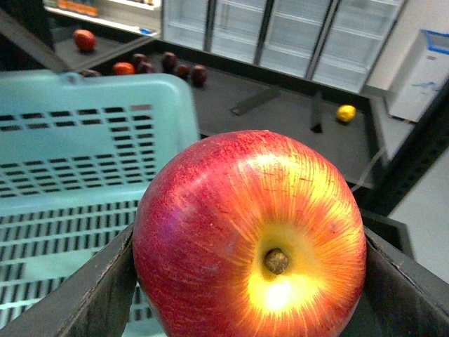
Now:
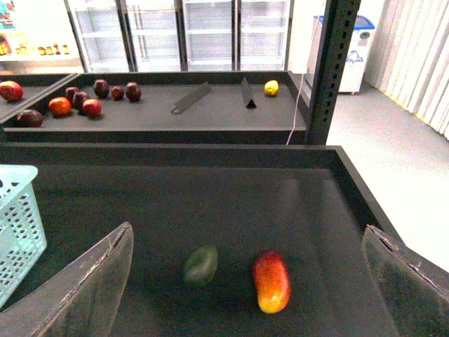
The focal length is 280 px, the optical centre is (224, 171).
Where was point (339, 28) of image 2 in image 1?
out of view
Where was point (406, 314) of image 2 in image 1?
on the gripper
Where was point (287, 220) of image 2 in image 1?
hidden
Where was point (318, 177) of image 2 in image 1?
hidden
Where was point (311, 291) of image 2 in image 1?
out of view
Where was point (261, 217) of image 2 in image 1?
hidden
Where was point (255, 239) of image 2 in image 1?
hidden
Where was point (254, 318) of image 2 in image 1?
out of view
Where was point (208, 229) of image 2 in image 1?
hidden
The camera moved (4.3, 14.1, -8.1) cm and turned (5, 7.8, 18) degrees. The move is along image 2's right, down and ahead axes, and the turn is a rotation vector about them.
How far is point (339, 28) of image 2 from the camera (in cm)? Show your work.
Same point in image 1: out of view, so can't triangulate
Depth ≈ 67.2 cm
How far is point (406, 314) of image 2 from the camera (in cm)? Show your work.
Same point in image 1: it moves with the camera, so can't triangulate
Depth ≈ 7.9 cm
